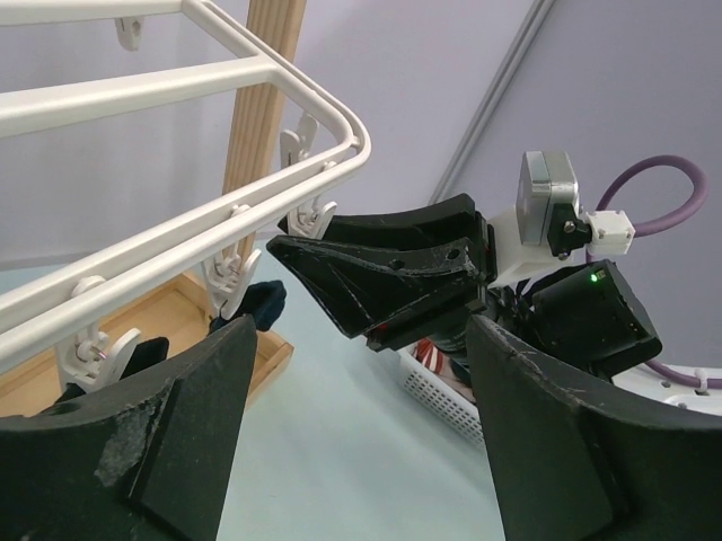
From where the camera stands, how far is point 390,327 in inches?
10.97

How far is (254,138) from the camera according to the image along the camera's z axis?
0.463 metres

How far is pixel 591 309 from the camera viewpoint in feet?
0.855

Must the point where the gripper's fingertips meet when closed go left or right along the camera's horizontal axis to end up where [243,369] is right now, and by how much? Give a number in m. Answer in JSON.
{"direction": "left", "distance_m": 0.036}

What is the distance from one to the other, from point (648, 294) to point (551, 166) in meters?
0.691

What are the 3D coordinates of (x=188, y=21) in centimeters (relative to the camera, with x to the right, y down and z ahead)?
(-22.6, -32.4, 56.0)

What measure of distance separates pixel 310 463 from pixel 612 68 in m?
0.819

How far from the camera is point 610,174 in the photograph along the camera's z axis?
79.4 cm

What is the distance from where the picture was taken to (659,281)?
762 mm

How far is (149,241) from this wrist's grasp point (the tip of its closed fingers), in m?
0.083

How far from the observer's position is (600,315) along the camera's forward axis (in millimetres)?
259

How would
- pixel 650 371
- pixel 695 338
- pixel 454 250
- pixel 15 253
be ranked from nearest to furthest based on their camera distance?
pixel 454 250, pixel 650 371, pixel 15 253, pixel 695 338

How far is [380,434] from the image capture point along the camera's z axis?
2.102 feet

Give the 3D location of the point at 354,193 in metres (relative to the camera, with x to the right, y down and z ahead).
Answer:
(-0.023, -0.178, 0.968)

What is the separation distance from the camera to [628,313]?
251 mm

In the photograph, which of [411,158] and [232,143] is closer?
[232,143]

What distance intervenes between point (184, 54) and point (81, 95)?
47.0 cm

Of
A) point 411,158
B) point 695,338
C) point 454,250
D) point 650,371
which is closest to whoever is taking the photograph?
point 454,250

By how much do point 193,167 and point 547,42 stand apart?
0.711 meters

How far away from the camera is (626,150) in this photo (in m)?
0.768

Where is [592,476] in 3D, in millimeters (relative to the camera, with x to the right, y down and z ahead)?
(35, 31, 68)

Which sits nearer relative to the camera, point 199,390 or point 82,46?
point 199,390

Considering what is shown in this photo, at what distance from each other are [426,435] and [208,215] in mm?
576

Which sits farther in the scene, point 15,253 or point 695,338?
point 695,338

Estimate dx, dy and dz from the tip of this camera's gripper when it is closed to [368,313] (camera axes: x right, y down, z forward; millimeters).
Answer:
(4, 7, 129)

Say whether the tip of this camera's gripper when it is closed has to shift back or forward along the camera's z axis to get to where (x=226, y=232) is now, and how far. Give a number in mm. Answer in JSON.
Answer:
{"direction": "forward", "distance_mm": 30}

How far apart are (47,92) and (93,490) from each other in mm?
181
